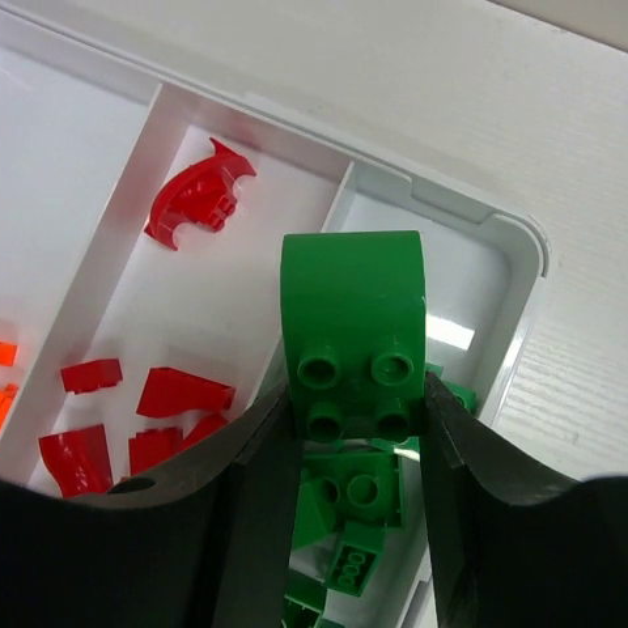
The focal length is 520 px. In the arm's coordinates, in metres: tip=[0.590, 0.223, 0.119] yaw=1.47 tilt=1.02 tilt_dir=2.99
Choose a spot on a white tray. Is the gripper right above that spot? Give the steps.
White tray: pixel (73, 136)
Spot straight below the gripper: (362, 384)
Offset right in the picture ≈ -0.124 m
Offset up in the picture ≈ 0.111 m
Picture right, in the arm's axes = (cos(yaw), sin(yaw)) = (cos(1.47), sin(1.47)) = (0.101, 0.995)
Picture up, in the arm's axes = (-sin(yaw), cos(yaw)) = (-0.995, 0.101)
Move = offset right × picture right + offset up × picture up = -0.124 × (0.101, 0.995) + 0.111 × (-0.995, 0.101) = (-0.123, -0.112) m
Goal = tip + move = (0.590, 0.223) + (-0.123, -0.112) = (0.467, 0.111) m
Distance to move = √((-0.123)² + (-0.112)²) = 0.166 m
Lined up (within 0.02 m)? 0.166 ≥ 0.02, so no
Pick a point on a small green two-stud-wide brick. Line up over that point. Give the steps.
Small green two-stud-wide brick: pixel (353, 287)
Spot straight below the gripper: (362, 384)
Offset right in the picture ≈ -0.002 m
Offset up in the picture ≈ 0.022 m
Picture right, in the arm's axes = (cos(yaw), sin(yaw)) = (cos(1.47), sin(1.47)) = (0.101, 0.995)
Picture up, in the arm's axes = (-sin(yaw), cos(yaw)) = (-0.995, 0.101)
Move = offset right × picture right + offset up × picture up = -0.002 × (0.101, 0.995) + 0.022 × (-0.995, 0.101) = (-0.022, 0.000) m
Goal = tip + move = (0.590, 0.223) + (-0.022, 0.000) = (0.568, 0.223) m
Distance to move = √((-0.022)² + 0.000²) = 0.022 m
Lined up before the move (within 0.02 m)? 0.022 ≥ 0.02, so no
